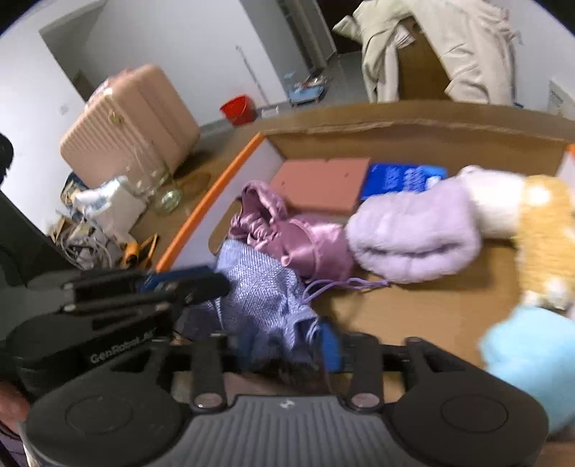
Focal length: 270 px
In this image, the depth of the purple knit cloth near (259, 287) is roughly 16cm.
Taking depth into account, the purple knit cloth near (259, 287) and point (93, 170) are 55cm apart.
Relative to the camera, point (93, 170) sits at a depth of 45cm.
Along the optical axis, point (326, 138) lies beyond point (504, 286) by 10cm.
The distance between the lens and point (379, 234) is 17cm.
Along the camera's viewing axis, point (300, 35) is 252cm out.
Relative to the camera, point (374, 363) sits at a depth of 8cm.
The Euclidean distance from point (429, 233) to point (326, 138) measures 15cm.
